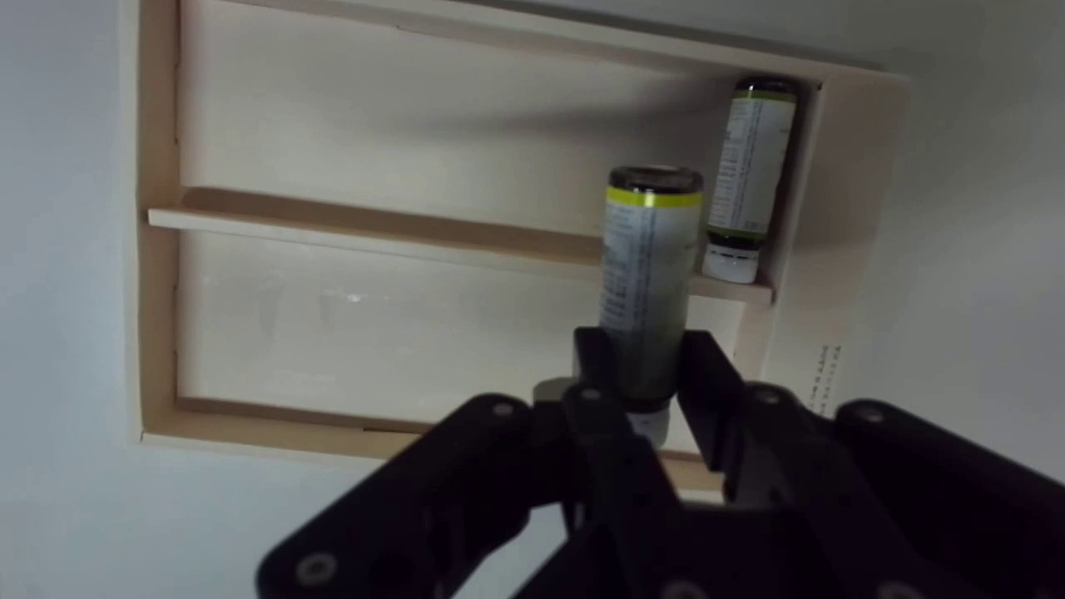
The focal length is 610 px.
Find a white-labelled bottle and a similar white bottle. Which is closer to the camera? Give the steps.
White-labelled bottle: pixel (651, 284), depth: about 15.2 cm
Similar white bottle: pixel (753, 162), depth: about 23.4 cm
Comparison: 15.2 < 23.4
Answer: white-labelled bottle
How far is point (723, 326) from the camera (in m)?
0.270
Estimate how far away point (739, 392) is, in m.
0.131
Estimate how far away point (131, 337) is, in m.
0.233
